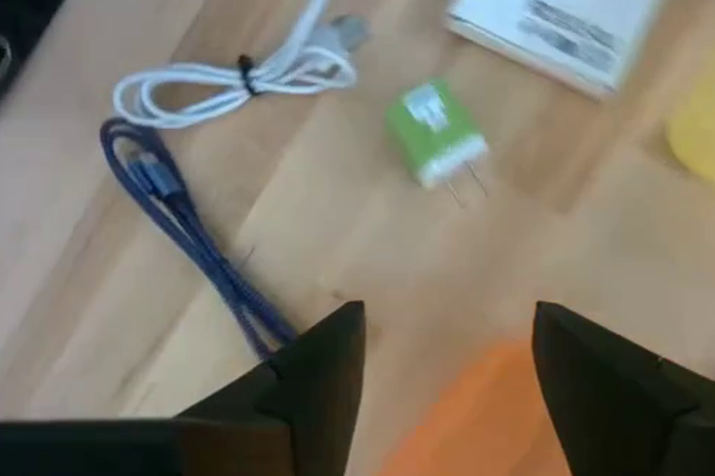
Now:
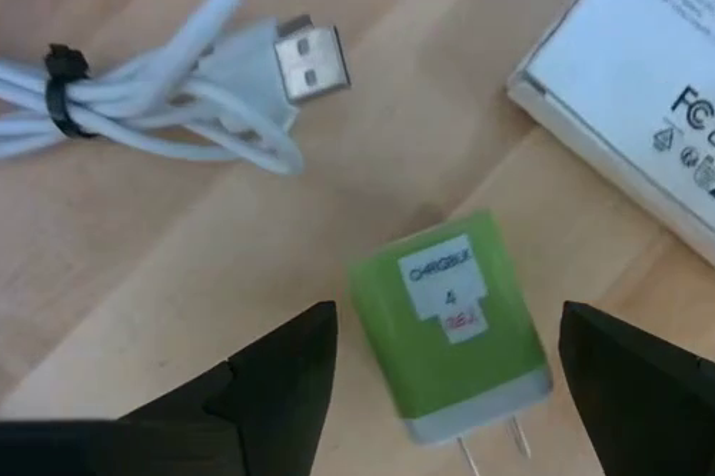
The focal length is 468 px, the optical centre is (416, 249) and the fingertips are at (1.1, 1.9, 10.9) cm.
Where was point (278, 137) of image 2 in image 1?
[345, 69]
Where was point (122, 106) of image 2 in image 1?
[273, 73]
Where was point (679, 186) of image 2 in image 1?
[544, 50]
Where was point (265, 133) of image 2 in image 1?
[339, 68]
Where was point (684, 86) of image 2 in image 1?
out of view
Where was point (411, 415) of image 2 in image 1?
[414, 171]
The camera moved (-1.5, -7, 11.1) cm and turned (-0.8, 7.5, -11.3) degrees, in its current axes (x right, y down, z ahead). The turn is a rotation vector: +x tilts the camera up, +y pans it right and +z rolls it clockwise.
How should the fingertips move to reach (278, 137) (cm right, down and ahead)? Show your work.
Match in image 1: (345, 69)
Lens distortion: small
With the camera's turn undone = (345, 69) rotated by (0.8, -7.5, 11.3) degrees = (319, 40)
Shift in y = 40 − 137 = -97 px
Pixels from centre = 40 − 249 = -209 px
Depth = (focal length × move down − pixels from centre × move ahead) / shift = (468 × (-7) − (-209) × 11.1) / (-97) = (-3276 − (-2319.9)) / (-97) = -956.1 / (-97) = 9.9 cm
Right of the camera = (x − centre x) × depth / focal length = (278 − 416) × 9.9 / 468 = -2.9 cm
Down from the camera = (y − centre y) × depth / focal length = (137 − 249) × 9.9 / 468 = -2.4 cm
From the fingertips = (right, down, depth) − fingertips = (-2.9, -2.4, 9.9) − (1.1, 1.9, 10.9) = (-4.0, -4.3, -1.0) cm
Between the fingers? no
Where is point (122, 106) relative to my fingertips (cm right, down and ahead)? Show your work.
Match in image 1: (273, 73)
Lens distortion: small
With the camera's turn undone = (273, 73) rotated by (0.8, -7.5, 11.3) degrees = (243, 25)
Shift in x = 243 − 122 = 121 px
Pixels from centre = 243 − 416 = -173 px
Depth = (focal length × move right − pixels from centre × move ahead) / shift = (468 × (-1.5) − (-173) × 11.1) / 121 = (-702 − (-1920.3)) / 121 = 1218.3 / 121 = 10.1 cm
Right of the camera = (x − centre x) × depth / focal length = (122 − 416) × 10.1 / 468 = -6.3 cm
Down from the camera = (y − centre y) × depth / focal length = (106 − 249) × 10.1 / 468 = -3.1 cm
From the fingertips = (right, down, depth) − fingertips = (-6.3, -3.1, 10.1) − (1.1, 1.9, 10.9) = (-7.4, -5.0, -0.8) cm
Between the fingers? no
